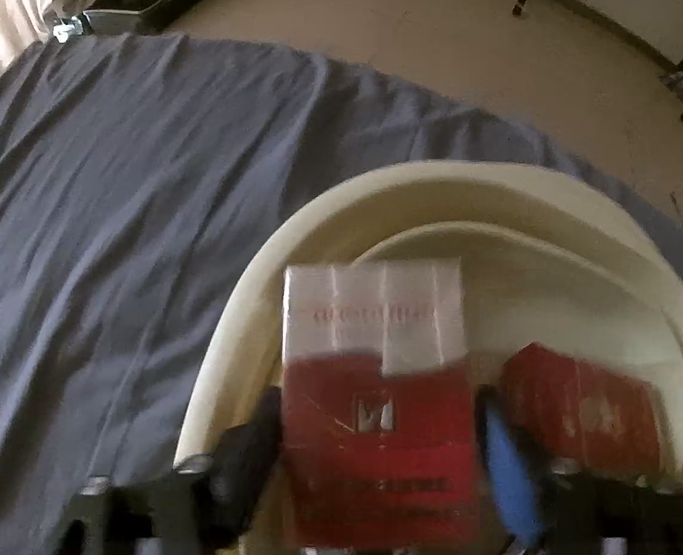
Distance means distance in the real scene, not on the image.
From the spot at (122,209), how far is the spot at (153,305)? Around 5.8 cm
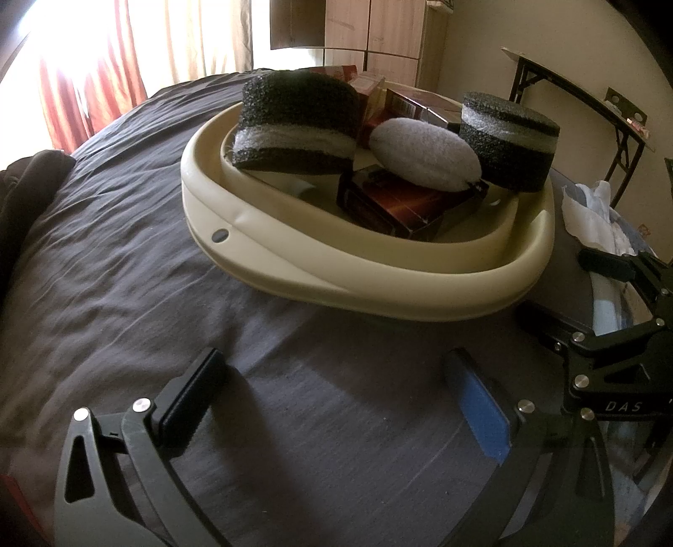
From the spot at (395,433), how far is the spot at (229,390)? Around 7.6 cm
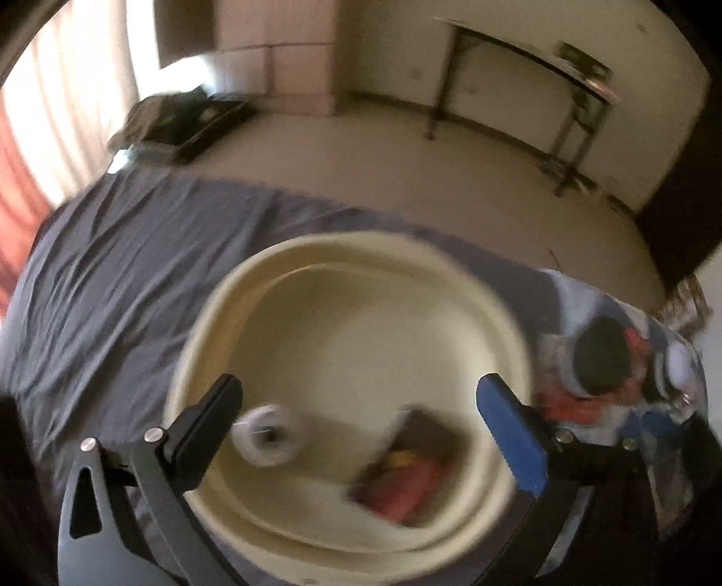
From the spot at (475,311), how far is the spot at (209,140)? Around 137.1 cm
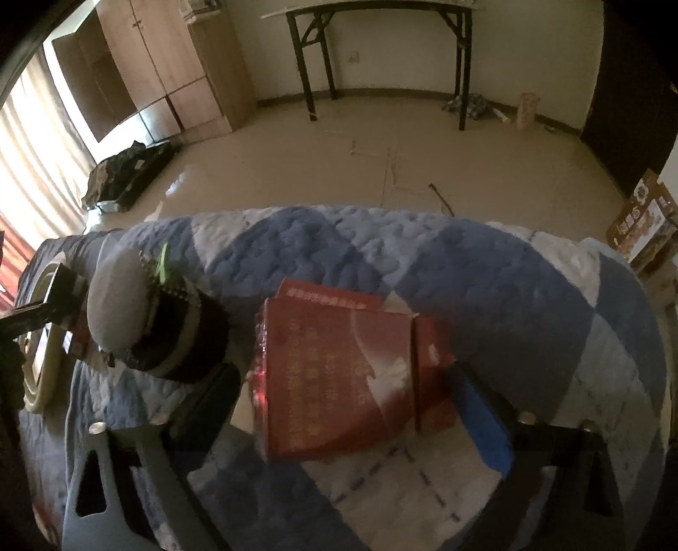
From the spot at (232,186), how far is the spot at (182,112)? Around 81.3 cm
